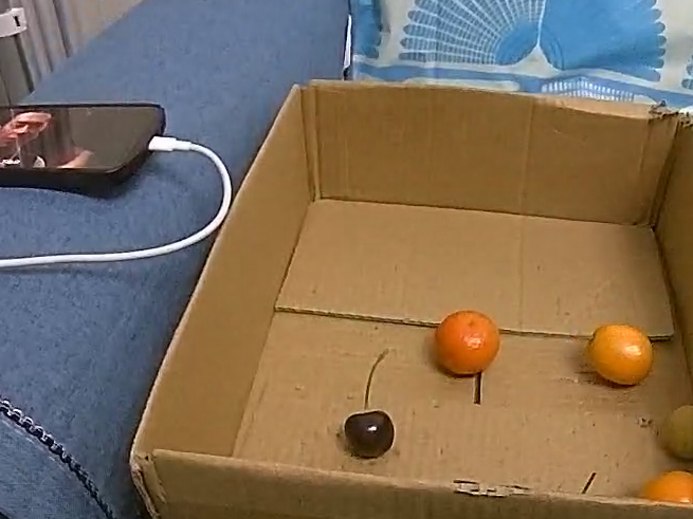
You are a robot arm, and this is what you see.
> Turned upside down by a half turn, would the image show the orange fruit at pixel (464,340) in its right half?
No
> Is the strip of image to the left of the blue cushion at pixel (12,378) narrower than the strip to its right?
Yes
